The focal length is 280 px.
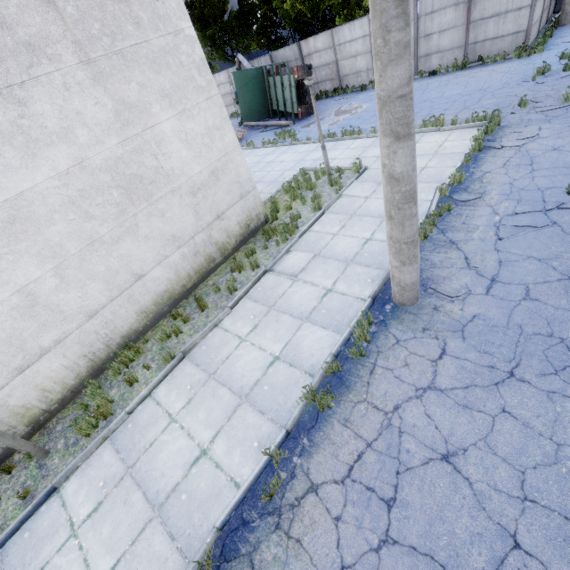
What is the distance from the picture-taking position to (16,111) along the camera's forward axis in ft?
15.9

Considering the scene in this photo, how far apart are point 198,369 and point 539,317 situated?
628 centimetres

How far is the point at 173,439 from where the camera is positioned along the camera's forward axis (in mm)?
5066

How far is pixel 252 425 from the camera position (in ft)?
15.8

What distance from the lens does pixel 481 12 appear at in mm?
14961

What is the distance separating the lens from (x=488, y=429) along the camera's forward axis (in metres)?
3.76

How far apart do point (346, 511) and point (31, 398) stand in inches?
257

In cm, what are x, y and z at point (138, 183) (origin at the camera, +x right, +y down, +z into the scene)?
(-336, -234, 653)

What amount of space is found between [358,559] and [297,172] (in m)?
11.9

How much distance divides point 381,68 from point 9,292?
7064 millimetres

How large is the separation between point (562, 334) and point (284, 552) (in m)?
4.99

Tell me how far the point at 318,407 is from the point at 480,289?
375 centimetres

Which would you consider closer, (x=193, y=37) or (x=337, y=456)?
(x=337, y=456)

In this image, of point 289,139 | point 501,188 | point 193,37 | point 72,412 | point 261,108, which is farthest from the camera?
point 261,108

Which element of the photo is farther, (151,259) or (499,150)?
(499,150)

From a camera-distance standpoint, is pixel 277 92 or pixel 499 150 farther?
pixel 277 92

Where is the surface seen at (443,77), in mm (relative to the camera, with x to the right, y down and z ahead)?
(9005, -11846, 16234)

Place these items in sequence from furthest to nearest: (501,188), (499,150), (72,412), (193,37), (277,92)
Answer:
(277,92), (499,150), (501,188), (193,37), (72,412)

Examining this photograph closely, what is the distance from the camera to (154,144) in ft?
21.6

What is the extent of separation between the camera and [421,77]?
17.4 m

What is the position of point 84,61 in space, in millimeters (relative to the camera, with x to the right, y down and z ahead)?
(-3771, -4189, 5352)

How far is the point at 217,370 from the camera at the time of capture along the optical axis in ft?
19.3

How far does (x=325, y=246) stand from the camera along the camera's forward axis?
788cm
